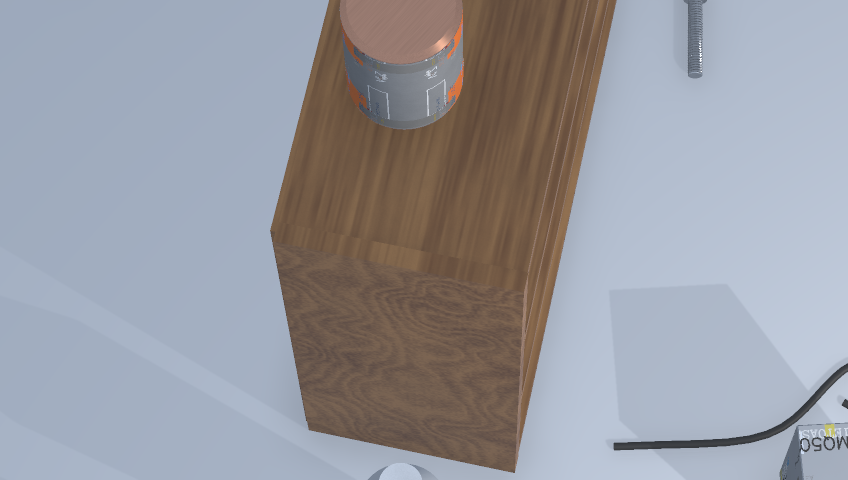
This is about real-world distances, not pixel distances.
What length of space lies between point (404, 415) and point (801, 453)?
28.7 centimetres

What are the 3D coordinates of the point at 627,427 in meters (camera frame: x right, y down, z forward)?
(0.154, 0.142, 2.144)

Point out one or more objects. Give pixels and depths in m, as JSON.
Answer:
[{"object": "bolt", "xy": [695, 37], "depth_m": 2.240}]

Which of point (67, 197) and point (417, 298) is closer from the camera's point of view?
point (417, 298)

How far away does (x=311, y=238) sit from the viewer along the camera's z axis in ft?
5.783

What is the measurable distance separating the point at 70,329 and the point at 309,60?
0.948 ft

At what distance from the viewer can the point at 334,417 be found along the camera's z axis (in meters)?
2.099

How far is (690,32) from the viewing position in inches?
88.31

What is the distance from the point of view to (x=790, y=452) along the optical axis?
6.748 ft

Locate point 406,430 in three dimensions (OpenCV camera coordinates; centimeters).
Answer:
(-1.3, 14.1, 208.9)

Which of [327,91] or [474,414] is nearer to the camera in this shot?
[327,91]

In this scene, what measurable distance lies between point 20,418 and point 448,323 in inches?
18.10

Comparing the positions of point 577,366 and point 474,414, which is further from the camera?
point 577,366

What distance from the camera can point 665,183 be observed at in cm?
221.2

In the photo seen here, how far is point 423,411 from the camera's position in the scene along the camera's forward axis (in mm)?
2034

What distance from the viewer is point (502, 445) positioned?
207.1 centimetres

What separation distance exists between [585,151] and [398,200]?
476mm

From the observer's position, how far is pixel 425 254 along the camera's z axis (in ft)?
5.767
